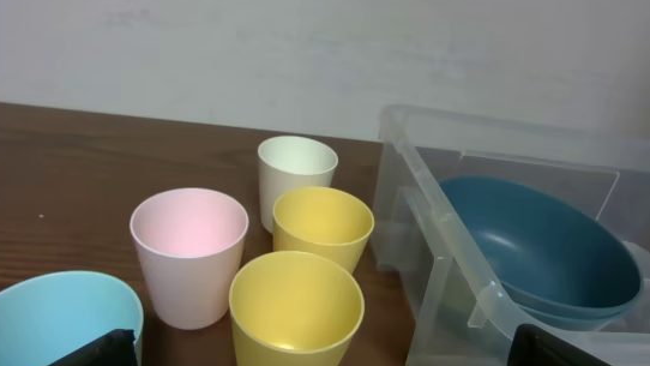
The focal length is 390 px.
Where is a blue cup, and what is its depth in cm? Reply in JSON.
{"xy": [58, 310], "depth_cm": 20.8}
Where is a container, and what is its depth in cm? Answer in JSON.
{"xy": [620, 177], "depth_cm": 42.4}
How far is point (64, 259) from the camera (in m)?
0.321
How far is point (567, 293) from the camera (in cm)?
34.3
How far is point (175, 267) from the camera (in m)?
0.236
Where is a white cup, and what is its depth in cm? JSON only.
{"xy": [298, 160], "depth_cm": 39.0}
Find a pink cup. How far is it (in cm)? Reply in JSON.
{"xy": [188, 225], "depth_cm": 29.5}
